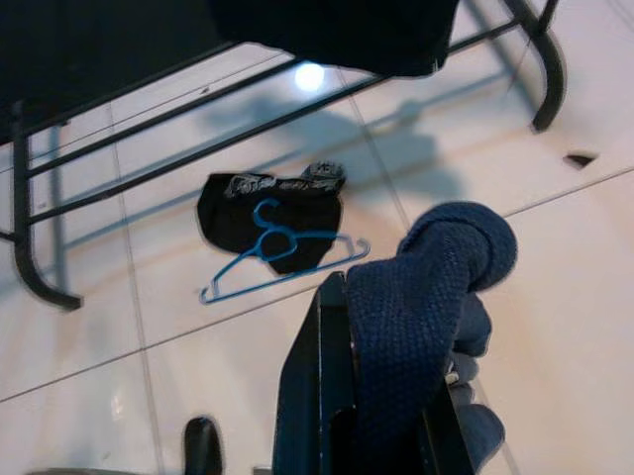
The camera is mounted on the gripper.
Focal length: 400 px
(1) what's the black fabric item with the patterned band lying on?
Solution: The tiled floor
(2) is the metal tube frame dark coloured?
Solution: Yes, the metal tube frame is dark.
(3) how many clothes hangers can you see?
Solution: One
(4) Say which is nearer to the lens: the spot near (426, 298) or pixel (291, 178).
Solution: spot near (426, 298)
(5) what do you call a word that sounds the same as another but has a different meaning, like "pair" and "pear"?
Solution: It's called a homophone.
